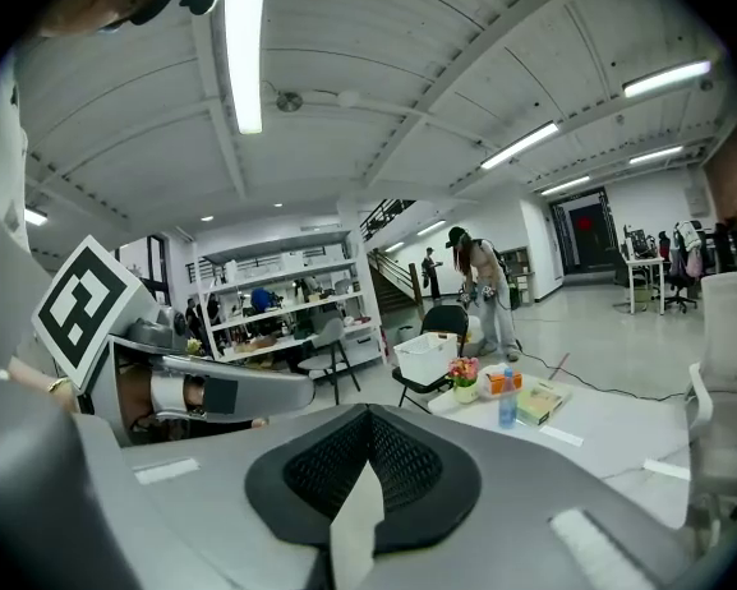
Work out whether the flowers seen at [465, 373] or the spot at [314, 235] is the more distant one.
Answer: the spot at [314, 235]
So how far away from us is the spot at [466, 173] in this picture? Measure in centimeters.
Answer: 320 cm
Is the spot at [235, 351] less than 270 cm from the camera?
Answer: yes
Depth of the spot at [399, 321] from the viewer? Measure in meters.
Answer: 4.37 m
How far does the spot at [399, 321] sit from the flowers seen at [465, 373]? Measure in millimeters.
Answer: 3687 mm
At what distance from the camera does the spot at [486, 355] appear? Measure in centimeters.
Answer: 196 cm
